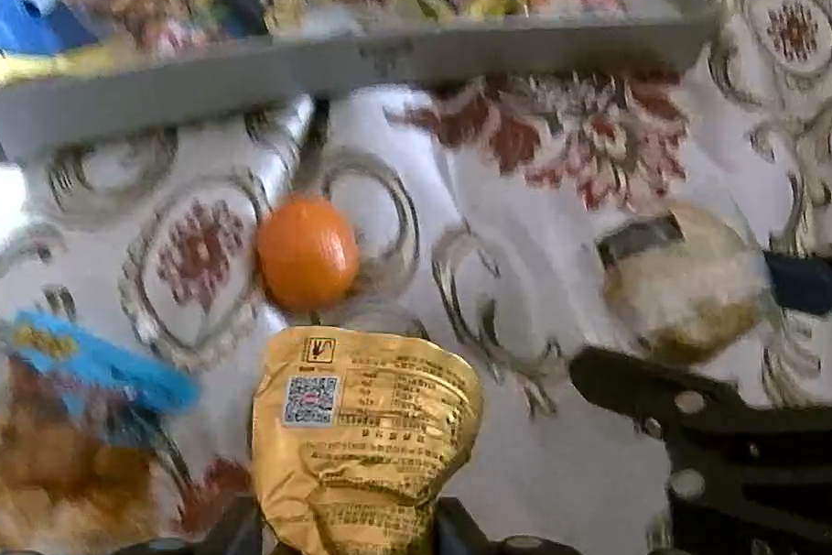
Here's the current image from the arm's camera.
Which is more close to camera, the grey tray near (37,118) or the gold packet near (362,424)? gold packet
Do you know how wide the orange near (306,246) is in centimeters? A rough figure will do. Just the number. 3
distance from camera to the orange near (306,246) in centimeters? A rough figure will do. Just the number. 21
